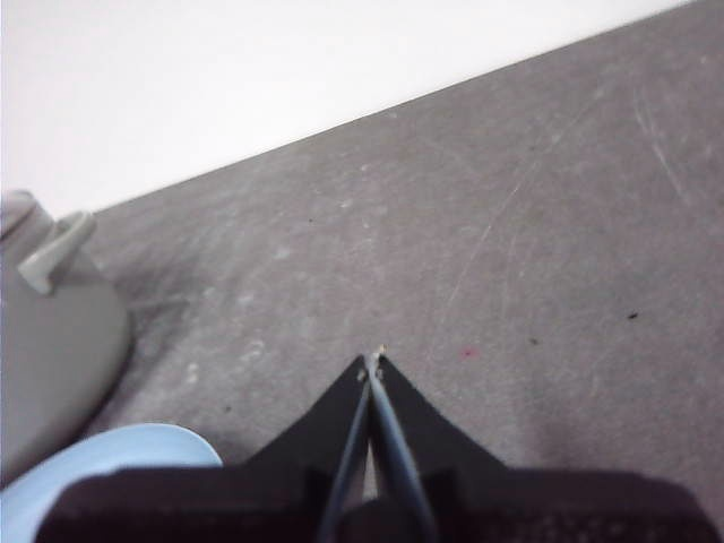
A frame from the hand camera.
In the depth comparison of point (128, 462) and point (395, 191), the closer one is point (128, 462).
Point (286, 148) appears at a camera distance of 29.2 in.
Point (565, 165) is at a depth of 16.7 in.
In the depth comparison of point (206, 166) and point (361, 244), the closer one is point (361, 244).
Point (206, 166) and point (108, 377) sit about 18.5 in from each other.
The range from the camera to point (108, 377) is 14.5 in.
